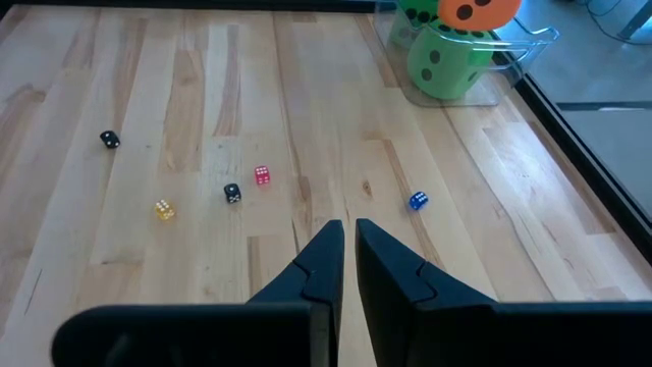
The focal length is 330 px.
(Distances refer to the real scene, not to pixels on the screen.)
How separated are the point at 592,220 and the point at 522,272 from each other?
0.411ft

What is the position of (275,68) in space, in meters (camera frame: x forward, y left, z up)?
(0.460, 0.068, 0.157)

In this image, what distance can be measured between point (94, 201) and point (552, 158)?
20.41 inches

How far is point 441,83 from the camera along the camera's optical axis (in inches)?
17.15

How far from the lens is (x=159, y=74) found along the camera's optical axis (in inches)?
16.78

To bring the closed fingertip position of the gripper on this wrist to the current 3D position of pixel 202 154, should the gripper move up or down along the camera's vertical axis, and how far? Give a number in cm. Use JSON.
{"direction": "up", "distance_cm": 4.9}

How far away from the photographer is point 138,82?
0.414 metres

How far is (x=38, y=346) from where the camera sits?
0.238 metres

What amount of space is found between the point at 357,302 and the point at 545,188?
0.270 m

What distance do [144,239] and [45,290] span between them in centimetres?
7.7

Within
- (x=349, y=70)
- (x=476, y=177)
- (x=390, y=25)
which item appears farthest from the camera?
(x=390, y=25)

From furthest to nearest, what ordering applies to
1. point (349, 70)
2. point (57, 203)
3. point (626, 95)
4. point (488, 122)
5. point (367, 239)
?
point (626, 95)
point (349, 70)
point (488, 122)
point (57, 203)
point (367, 239)

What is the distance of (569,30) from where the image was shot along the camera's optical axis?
8.444 ft

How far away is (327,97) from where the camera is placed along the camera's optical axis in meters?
0.437

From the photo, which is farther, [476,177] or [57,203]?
[476,177]

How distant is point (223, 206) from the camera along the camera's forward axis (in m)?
0.323

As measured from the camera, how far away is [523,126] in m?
0.448

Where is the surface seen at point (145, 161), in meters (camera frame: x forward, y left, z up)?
(0.343, 0.186, 0.022)

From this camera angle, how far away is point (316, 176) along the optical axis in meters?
0.358

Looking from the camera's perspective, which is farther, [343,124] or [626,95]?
[626,95]

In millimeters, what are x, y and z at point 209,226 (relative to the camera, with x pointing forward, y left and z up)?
(309, 107, -41)

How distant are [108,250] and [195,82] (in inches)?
9.28

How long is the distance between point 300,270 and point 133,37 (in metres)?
0.527

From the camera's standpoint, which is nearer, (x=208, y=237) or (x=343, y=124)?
(x=208, y=237)

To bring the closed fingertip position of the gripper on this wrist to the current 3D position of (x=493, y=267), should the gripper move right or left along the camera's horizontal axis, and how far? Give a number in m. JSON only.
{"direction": "right", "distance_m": 0.152}

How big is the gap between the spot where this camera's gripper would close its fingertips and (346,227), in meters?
0.218

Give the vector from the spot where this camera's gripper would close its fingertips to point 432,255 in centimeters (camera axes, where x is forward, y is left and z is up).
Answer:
(20.9, -9.3, -5.1)
